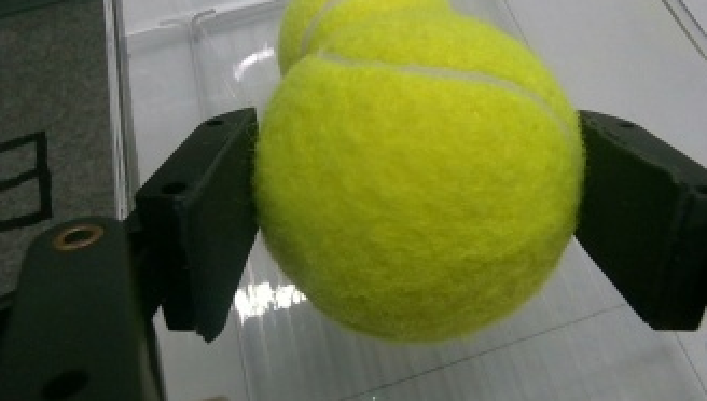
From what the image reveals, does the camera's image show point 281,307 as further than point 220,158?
Yes

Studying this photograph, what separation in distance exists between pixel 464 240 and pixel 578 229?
0.04 m

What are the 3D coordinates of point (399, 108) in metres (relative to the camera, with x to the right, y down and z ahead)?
(0.008, -0.016, 0.080)

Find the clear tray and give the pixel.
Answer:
[175, 63]

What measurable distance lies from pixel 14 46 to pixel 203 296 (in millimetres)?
1331

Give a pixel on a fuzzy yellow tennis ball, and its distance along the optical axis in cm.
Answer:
(417, 177), 8.0 cm

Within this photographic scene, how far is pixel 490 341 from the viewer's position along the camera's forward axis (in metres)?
0.16

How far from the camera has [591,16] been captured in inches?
8.35

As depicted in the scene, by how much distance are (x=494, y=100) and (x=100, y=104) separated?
113.2cm

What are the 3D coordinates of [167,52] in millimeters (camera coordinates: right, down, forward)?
(-88, -70, 224)

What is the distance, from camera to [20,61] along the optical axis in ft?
3.59

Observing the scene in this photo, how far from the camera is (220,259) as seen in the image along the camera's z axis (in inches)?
3.44

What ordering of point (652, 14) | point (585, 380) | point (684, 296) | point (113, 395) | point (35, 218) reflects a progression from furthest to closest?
1. point (35, 218)
2. point (652, 14)
3. point (585, 380)
4. point (684, 296)
5. point (113, 395)

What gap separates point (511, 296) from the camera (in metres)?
0.09

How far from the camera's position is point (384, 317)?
91 mm

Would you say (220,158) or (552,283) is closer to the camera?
(220,158)

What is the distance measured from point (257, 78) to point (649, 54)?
181 millimetres

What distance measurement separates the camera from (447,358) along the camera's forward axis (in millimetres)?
163

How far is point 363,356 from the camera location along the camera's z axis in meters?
0.17
